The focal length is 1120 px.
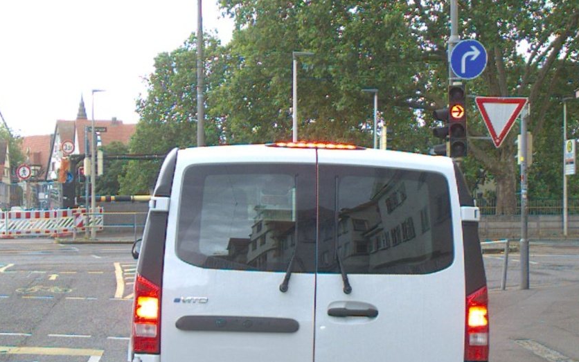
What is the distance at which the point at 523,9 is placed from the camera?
44.4 meters

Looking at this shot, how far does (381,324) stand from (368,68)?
124 ft

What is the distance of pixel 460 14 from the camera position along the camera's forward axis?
53.0 metres

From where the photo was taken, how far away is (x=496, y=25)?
43.8 m

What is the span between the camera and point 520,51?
44.9 metres

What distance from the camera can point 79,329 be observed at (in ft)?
45.2

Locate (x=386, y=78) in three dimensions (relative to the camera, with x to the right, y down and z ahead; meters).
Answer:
(3.66, -3.68, 42.61)

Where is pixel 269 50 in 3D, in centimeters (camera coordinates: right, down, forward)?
(-82, -513, 4624)

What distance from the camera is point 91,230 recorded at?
4689 centimetres

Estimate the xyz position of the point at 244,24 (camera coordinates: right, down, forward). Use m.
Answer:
(-1.78, -5.93, 44.81)

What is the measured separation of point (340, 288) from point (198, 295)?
69 centimetres

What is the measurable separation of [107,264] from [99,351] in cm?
1506

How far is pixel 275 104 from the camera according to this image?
4492cm

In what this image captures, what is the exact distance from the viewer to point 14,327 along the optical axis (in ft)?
45.1

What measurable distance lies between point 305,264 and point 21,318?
33.3ft

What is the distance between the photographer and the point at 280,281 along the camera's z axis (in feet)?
17.7

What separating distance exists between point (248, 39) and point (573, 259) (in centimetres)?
2201
